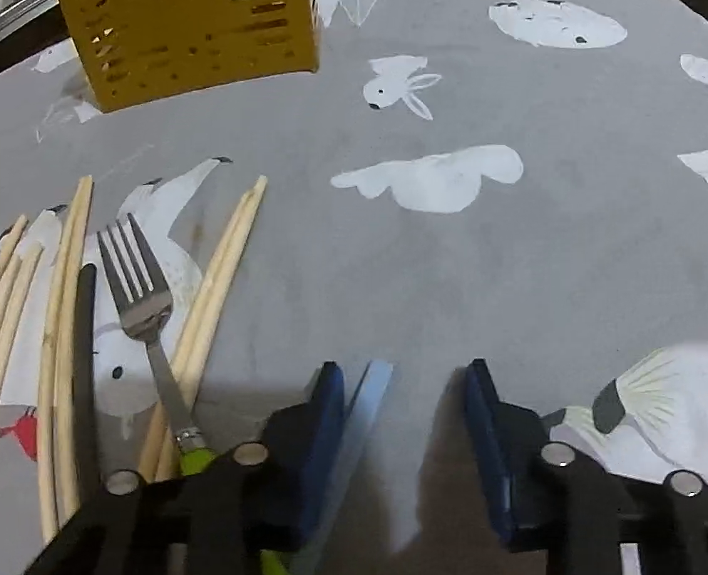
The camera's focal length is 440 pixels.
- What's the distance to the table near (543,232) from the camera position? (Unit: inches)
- Roughly 5.9 inches from the viewpoint.
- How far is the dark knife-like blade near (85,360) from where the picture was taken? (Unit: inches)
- Its depth is about 5.4 inches.
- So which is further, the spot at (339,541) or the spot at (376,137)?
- The spot at (376,137) is deeper.
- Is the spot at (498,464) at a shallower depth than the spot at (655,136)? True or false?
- True.
